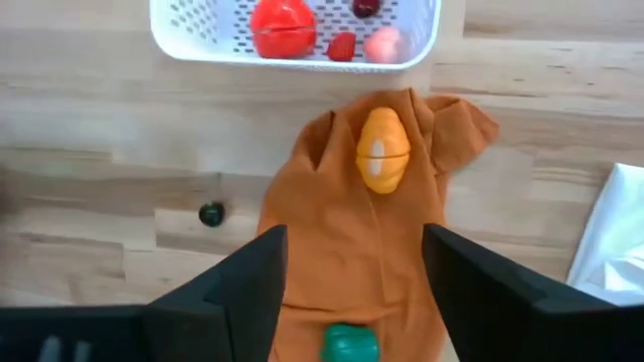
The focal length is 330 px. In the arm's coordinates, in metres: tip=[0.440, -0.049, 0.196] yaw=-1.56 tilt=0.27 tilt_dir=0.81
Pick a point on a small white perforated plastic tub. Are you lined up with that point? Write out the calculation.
Small white perforated plastic tub: pixel (226, 30)
Going straight down, the gripper lands at: (382, 170)
Offset right in the image ≈ -0.145 m
Offset up in the image ≈ 0.122 m
Image right, in the arm's axes = (cos(yaw), sin(yaw)) = (cos(-1.56), sin(-1.56)) = (0.011, -1.000)
Image up, in the arm's axes = (-sin(yaw), cos(yaw)) = (1.000, 0.011)
Move = offset right × image right + offset up × image up = -0.145 × (0.011, -1.000) + 0.122 × (1.000, 0.011) = (0.120, 0.146) m
Target = tip + move = (0.440, -0.049) + (0.120, 0.146) = (0.560, 0.097) m
Distance to move = √(0.120² + 0.146²) = 0.189 m
Lined up (within 0.02 m)? 0.189 ≥ 0.02, so no
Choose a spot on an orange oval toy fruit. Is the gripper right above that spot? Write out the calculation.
Orange oval toy fruit: pixel (382, 149)
Going straight down, the gripper lands at: (382, 170)
Offset right in the image ≈ 0.000 m
Offset up in the image ≈ 0.017 m
Image right, in the arm's axes = (cos(yaw), sin(yaw)) = (cos(-1.56), sin(-1.56)) = (0.011, -1.000)
Image up, in the arm's axes = (-sin(yaw), cos(yaw)) = (1.000, 0.011)
Move = offset right × image right + offset up × image up = 0.000 × (0.011, -1.000) + 0.017 × (1.000, 0.011) = (0.017, 0.000) m
Target = tip + move = (0.440, -0.049) + (0.017, 0.000) = (0.457, -0.049) m
Distance to move = √(0.017² + 0.000²) = 0.017 m
Lined up (within 0.02 m)? 0.017 < 0.02, so yes
